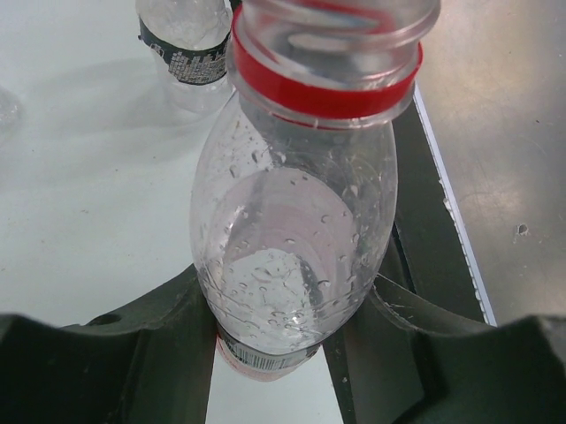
Between the spot at (223, 386) and the spot at (441, 28), the one more in the foreground is the spot at (223, 386).
Measured from the camera, the spot at (518, 152) is 13.6 in away.
The Euclidean distance from the spot at (410, 295) to the spot at (518, 152) measures 13.1 in.
The spot at (71, 160) has a depth from the camera of 11.5 in.
From the viewpoint of this photo, the spot at (410, 295) is 3.7 in away.
The range from the camera to the spot at (338, 315) is 4.0 in.
